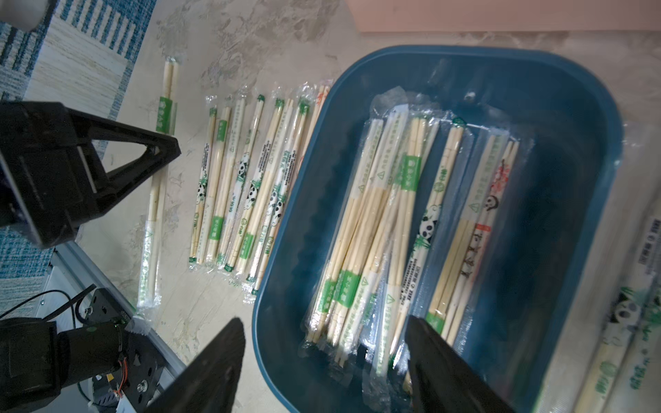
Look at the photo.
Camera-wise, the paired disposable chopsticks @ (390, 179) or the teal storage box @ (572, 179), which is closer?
teal storage box
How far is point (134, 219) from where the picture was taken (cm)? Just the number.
38.5
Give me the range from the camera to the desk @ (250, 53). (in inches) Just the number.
12.6
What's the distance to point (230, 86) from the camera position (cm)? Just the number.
32.9
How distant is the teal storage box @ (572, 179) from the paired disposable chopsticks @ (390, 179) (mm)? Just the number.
110
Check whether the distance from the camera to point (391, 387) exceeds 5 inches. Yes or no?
Yes
